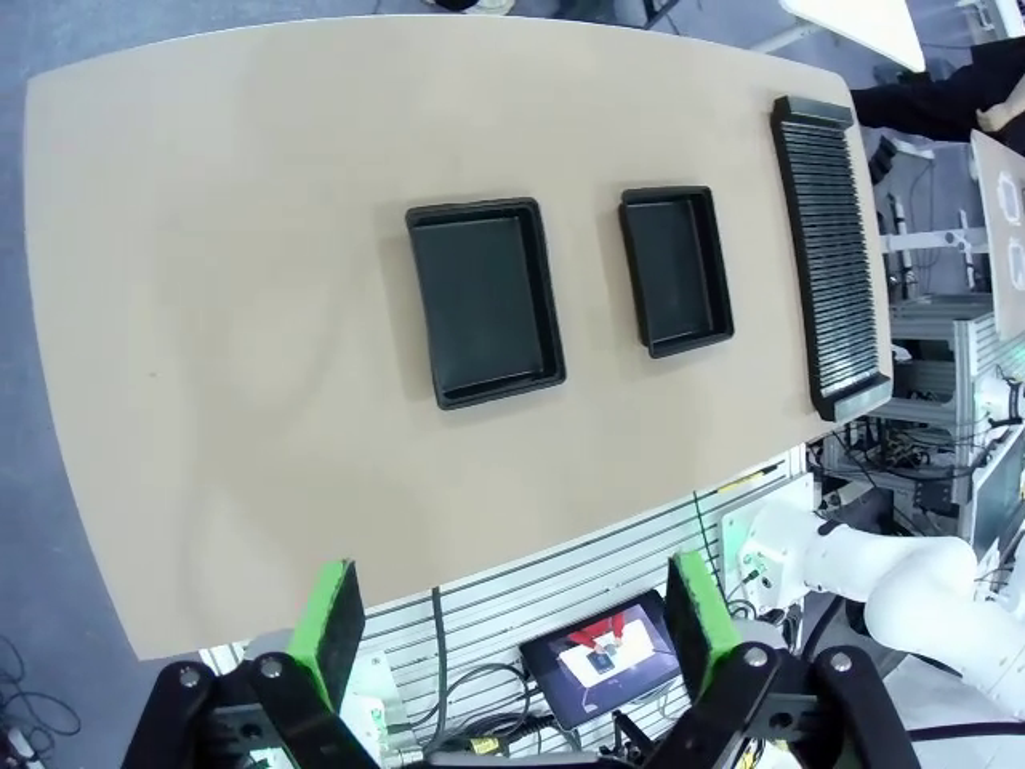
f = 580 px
Is the long black ribbed rack at (x=809, y=128)'s pixel x-coordinate less than half the image width?
=> no
Which border of the frame, right or left, lies furthest from the long black ribbed rack at (x=809, y=128)?
=> left
